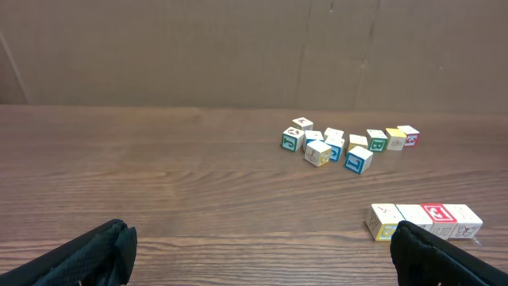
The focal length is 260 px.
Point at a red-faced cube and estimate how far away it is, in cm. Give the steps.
Pixel: (411, 132)
Endpoints: (408, 125), (408, 145)
Size in the image = 145 - 125 = 20 px
Physical size ≈ 3.8 cm
Depth = focal length * physical size / size in the image = 260 * 3.8 / 20 = 49.4 cm
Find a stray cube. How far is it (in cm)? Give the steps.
Pixel: (383, 218)
Endpoints: (384, 203), (384, 240)
Size in the image = 240 - 203 = 37 px
Physical size ≈ 4.1 cm
Depth = focal length * physical size / size in the image = 260 * 4.1 / 37 = 28.8 cm
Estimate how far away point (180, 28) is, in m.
0.533
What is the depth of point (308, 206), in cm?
34.4
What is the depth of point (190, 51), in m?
0.557
